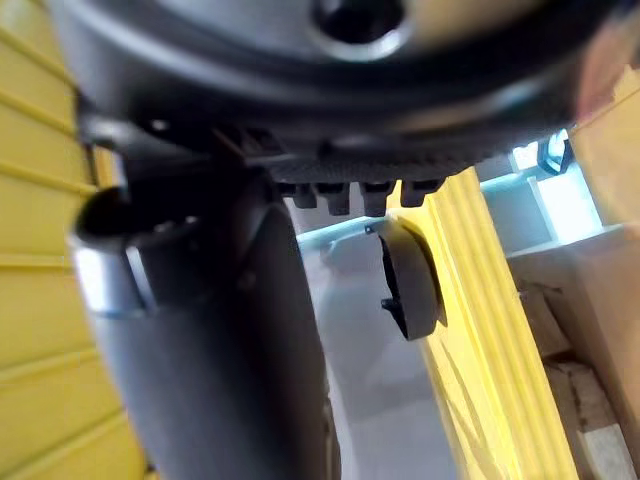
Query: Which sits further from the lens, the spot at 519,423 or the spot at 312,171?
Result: the spot at 519,423
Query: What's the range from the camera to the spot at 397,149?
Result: approx. 63 millimeters
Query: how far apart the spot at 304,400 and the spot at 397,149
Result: approx. 59 millimeters
